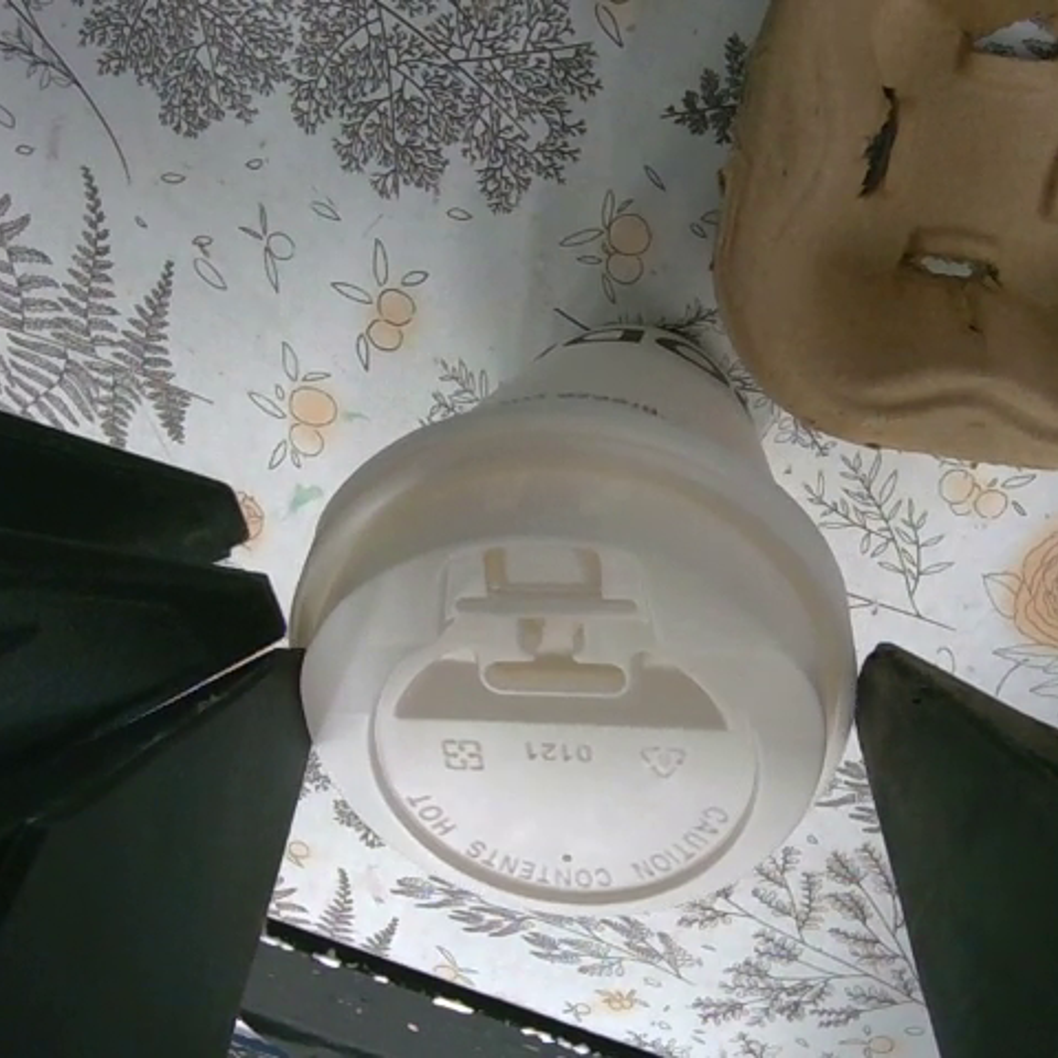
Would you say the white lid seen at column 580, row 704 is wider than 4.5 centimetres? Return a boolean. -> True
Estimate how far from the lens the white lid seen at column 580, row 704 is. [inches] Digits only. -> 5.3
